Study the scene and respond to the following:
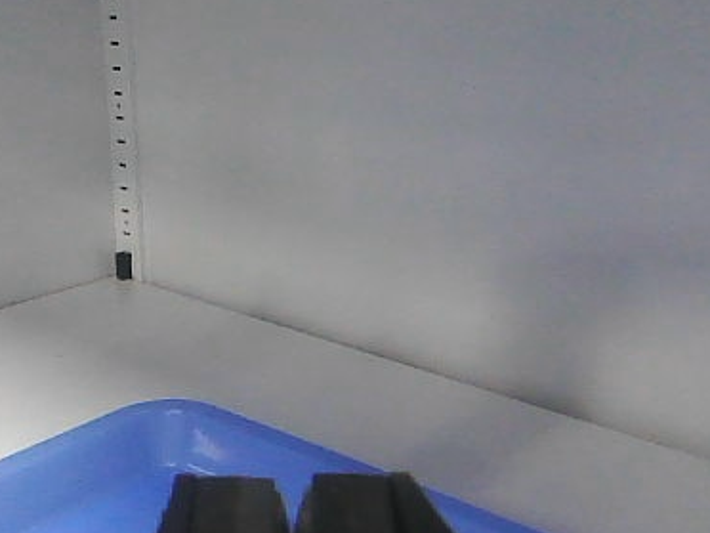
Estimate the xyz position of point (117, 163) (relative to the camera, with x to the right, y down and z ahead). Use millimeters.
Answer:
(-203, -88, 789)

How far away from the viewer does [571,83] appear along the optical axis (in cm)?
53.6

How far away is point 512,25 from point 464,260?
0.146m

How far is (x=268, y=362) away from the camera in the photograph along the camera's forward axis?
64.0cm

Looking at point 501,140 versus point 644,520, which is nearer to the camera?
point 644,520

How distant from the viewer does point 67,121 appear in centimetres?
75.5

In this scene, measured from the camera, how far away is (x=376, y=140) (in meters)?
0.625

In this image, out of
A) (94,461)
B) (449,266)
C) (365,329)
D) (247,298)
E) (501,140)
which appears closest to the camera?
(94,461)

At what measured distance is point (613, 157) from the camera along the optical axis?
1.738 ft

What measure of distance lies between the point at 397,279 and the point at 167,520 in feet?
1.760

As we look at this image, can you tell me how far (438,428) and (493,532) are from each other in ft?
0.521

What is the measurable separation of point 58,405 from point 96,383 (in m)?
0.037

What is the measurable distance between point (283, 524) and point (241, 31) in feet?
1.992

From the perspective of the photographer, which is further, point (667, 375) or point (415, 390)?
point (415, 390)

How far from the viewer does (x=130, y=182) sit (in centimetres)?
78.8

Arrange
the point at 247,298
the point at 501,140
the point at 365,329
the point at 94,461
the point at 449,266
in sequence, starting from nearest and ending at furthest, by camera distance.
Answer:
the point at 94,461, the point at 501,140, the point at 449,266, the point at 365,329, the point at 247,298

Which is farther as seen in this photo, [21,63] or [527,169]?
[21,63]

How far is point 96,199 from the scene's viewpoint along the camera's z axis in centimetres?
79.2

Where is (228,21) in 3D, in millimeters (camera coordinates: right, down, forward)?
(-93, -178, 684)

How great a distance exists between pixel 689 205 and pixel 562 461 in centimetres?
15.2

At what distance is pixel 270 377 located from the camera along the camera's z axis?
616mm

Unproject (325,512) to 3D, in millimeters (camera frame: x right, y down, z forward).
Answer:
(-4, 29, 111)

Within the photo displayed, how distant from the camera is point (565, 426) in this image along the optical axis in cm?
55.8
